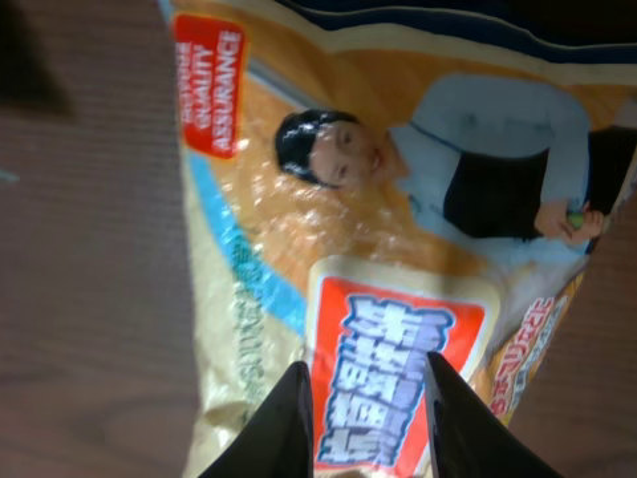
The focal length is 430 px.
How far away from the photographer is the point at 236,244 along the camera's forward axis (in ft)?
0.366

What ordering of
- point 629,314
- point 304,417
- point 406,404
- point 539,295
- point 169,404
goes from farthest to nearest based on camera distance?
point 169,404
point 629,314
point 406,404
point 539,295
point 304,417

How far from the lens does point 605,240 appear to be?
139 mm

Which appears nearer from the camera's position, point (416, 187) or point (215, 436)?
point (416, 187)

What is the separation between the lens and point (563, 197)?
0.309ft

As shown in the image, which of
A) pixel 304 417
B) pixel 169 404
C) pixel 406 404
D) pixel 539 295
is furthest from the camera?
pixel 169 404

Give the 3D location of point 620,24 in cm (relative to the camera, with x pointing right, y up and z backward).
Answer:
(8.2, 5.8, -10.9)

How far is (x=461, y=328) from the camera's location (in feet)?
0.365

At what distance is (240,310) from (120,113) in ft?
0.251

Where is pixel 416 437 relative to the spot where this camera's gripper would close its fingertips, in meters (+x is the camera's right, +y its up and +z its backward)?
(0.023, -0.030, -0.042)

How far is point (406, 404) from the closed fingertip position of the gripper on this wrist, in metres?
0.043

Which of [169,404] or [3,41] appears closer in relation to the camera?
[3,41]

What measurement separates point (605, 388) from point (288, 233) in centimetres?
15.6

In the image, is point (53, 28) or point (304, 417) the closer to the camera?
point (304, 417)

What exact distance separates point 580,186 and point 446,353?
0.055 m

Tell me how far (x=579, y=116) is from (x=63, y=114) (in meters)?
0.153

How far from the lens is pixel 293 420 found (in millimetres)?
73

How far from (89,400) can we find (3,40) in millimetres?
163

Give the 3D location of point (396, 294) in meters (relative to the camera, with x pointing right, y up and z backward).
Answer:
(0.020, -0.014, -0.109)

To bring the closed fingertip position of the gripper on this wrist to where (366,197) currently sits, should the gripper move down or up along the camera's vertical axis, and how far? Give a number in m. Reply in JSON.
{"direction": "up", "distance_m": 0.044}

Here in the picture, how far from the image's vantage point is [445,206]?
9.6cm

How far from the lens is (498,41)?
3.74 inches

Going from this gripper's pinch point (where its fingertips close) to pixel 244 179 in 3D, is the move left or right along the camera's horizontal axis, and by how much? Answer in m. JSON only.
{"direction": "left", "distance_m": 0.025}

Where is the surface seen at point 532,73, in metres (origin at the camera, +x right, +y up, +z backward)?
(0.047, 0.037, -0.091)

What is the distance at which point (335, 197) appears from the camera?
0.098 metres

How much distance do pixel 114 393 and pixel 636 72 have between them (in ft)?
0.781

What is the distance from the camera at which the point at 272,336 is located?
0.125 meters
